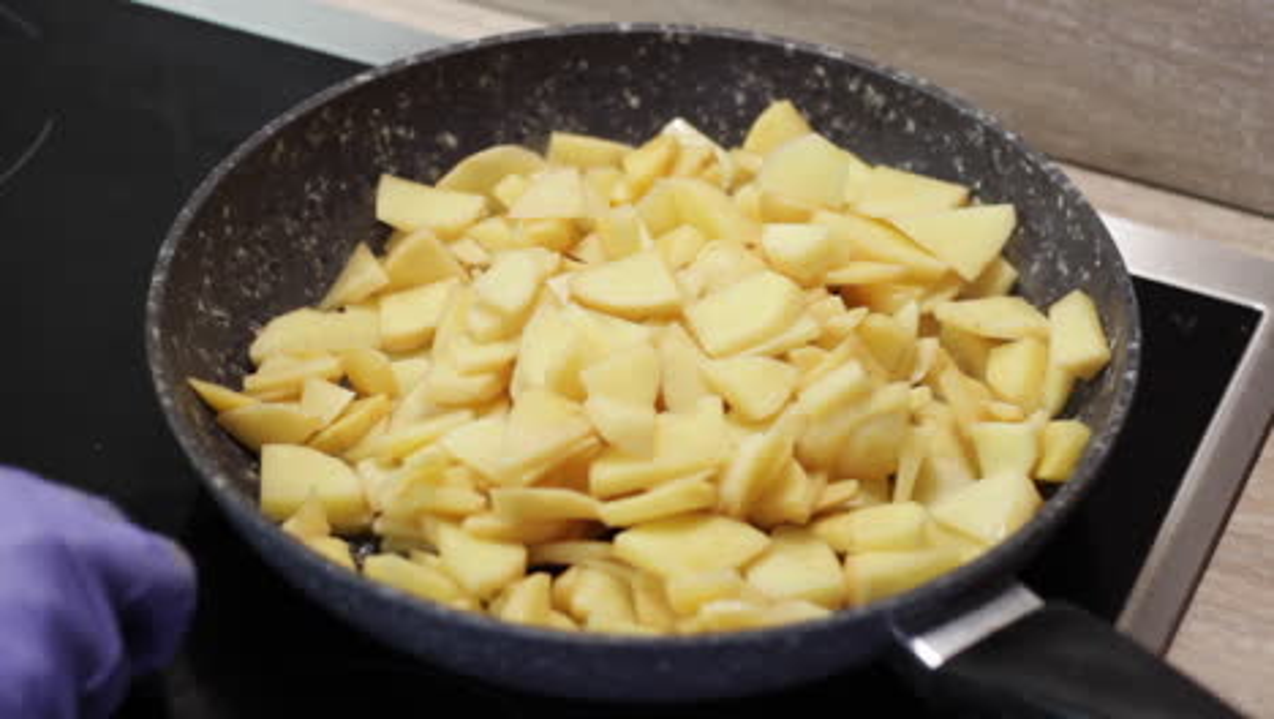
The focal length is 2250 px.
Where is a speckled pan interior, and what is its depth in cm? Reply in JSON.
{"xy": [630, 99], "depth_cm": 75.4}
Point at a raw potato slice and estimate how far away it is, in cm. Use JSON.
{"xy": [690, 546], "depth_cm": 58.8}
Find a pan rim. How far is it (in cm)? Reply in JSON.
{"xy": [839, 619], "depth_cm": 54.2}
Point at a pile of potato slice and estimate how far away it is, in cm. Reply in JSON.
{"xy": [665, 388], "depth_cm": 62.7}
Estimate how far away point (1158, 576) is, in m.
0.637
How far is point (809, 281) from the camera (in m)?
0.663
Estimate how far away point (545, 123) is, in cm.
75.4
